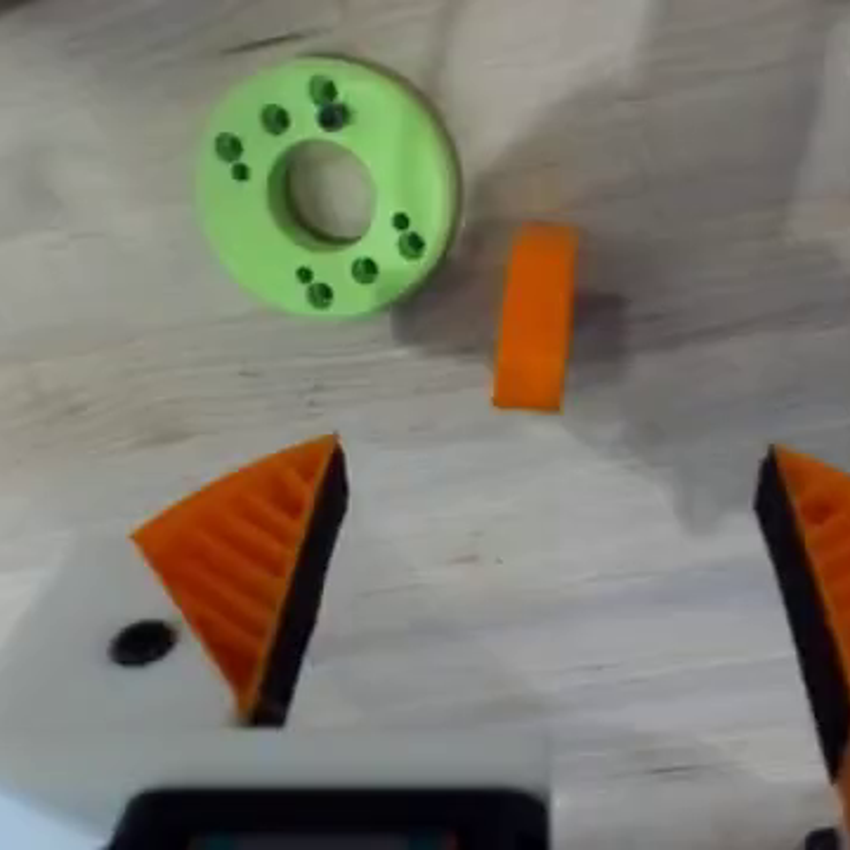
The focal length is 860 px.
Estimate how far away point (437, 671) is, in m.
0.388
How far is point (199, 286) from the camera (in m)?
0.331
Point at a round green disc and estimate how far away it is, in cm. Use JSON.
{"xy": [319, 97], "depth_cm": 28.8}
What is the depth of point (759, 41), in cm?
28.6
